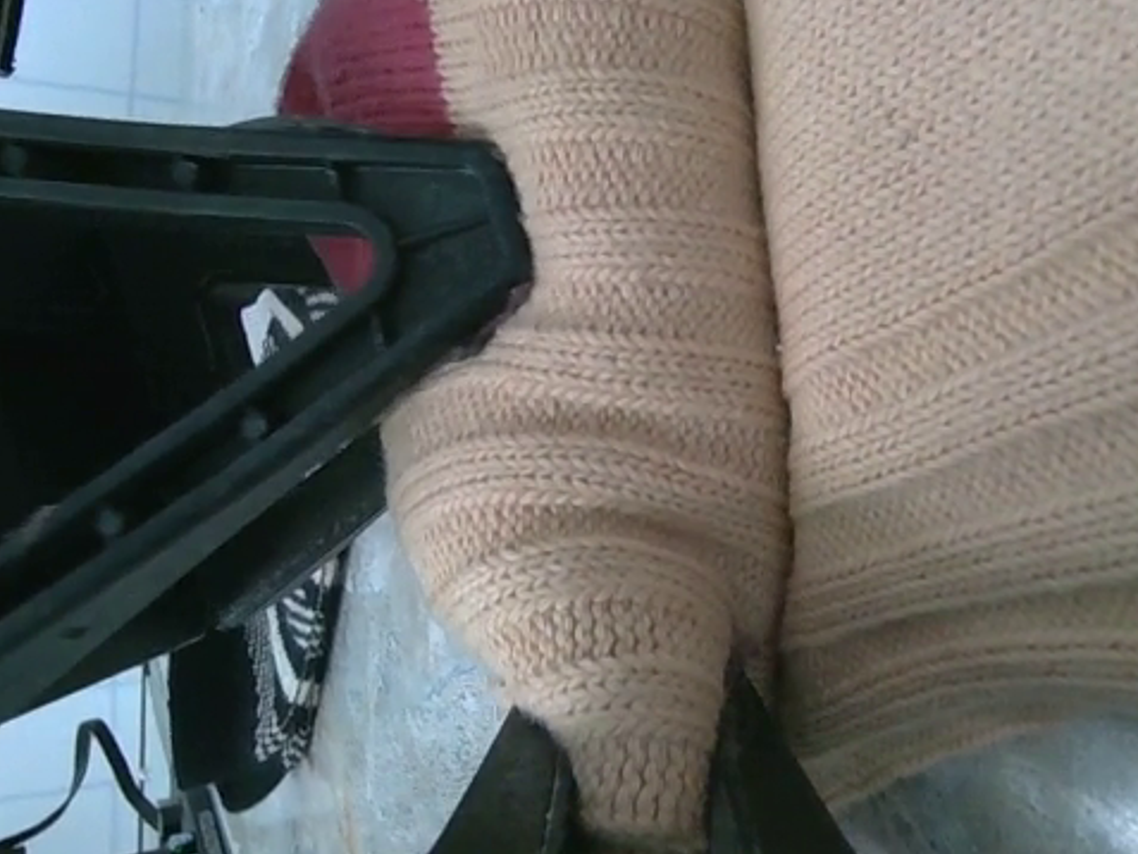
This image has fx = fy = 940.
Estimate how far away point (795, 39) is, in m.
0.088
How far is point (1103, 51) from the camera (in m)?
0.064
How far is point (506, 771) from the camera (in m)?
0.069
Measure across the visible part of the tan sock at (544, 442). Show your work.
Physical size ≈ 4.2 cm
Edges: (384, 459), (782, 417)
Size in pixels = sqrt((782 - 384)^2 + (459 - 417)^2) = 400 px
